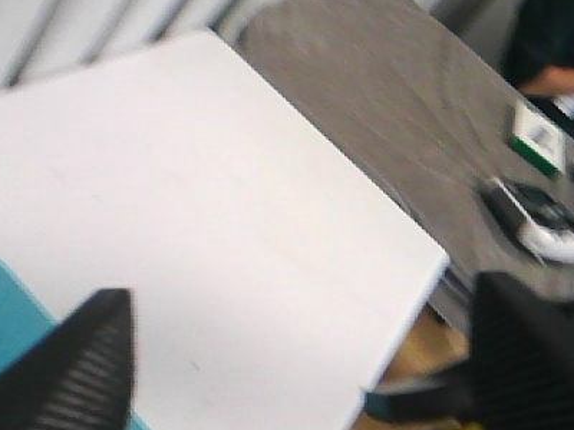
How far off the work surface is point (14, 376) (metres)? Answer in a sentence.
Its height is 0.454 m.
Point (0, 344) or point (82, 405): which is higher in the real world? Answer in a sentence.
Point (82, 405) is higher.
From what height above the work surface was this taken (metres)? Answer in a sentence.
It's 0.535 m up.
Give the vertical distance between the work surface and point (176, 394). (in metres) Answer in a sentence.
It's 0.000 m up.
